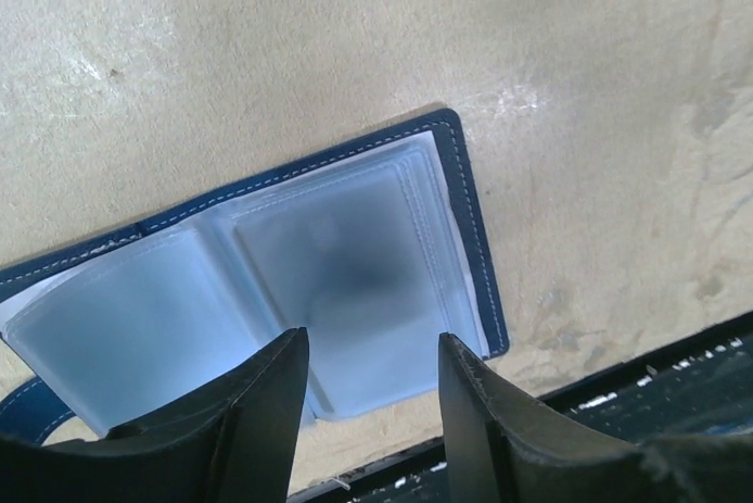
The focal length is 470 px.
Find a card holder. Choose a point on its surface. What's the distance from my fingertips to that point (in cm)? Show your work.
Where the fingertips would meet: at (371, 341), depth ≈ 14.8 cm
Card holder: at (333, 252), depth ≈ 15.2 cm
Forward = object depth - fingertip depth = 15.2 - 14.8 = 0.4 cm
Right of the fingertips ≈ -1.3 cm
Down from the fingertips ≈ -2.8 cm
Total distance = √(forward² + right² + down²) = √(0.4² + (-1.3)² + (-2.8)²) = 3.1 cm
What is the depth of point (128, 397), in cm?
15.0
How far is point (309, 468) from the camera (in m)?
0.215
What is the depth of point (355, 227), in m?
0.149
